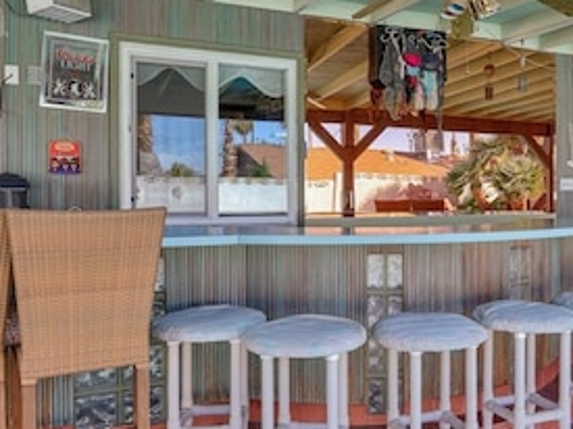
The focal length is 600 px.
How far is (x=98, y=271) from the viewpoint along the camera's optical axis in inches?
83.5

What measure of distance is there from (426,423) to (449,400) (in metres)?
0.19

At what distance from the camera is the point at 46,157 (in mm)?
3937

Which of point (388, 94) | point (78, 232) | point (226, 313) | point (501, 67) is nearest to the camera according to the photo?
point (78, 232)

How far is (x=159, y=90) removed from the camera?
4.20m

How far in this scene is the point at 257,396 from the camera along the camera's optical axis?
3002mm

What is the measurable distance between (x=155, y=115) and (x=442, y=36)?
242 cm

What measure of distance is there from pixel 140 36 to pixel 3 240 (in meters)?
2.40

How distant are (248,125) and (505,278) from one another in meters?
2.19

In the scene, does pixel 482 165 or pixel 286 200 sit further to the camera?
pixel 482 165

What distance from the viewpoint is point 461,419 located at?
8.93 feet

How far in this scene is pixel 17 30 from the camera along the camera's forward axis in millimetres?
3876

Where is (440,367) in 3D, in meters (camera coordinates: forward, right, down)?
(2.81, 0.75, 0.73)

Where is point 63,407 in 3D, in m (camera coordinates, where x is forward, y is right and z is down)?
(3.06, -1.00, 0.89)

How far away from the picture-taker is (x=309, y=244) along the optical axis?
8.99 ft

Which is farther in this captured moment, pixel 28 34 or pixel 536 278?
pixel 28 34

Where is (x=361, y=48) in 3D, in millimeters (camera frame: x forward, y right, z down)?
(5853, 768, -1642)

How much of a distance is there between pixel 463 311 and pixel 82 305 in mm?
1715

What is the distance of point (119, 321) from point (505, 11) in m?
3.80

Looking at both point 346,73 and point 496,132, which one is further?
point 496,132

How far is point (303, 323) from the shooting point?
2447 millimetres

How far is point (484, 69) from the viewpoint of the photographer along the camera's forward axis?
6.02 meters

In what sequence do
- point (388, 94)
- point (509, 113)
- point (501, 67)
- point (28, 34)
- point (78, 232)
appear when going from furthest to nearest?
point (509, 113), point (501, 67), point (388, 94), point (28, 34), point (78, 232)
